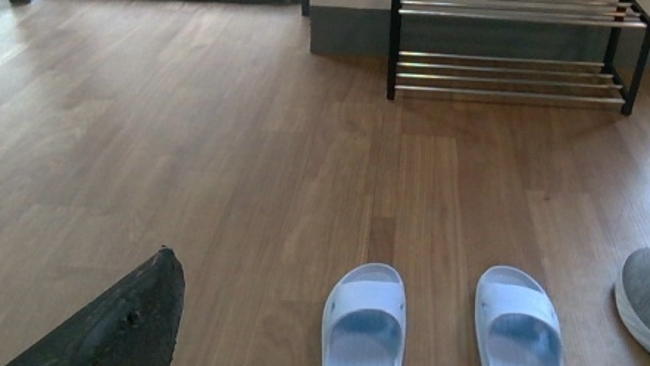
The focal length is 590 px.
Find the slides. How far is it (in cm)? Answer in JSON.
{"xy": [366, 350], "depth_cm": 67.1}
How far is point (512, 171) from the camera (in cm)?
100.7
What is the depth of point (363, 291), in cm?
71.4
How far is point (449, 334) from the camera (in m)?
0.73
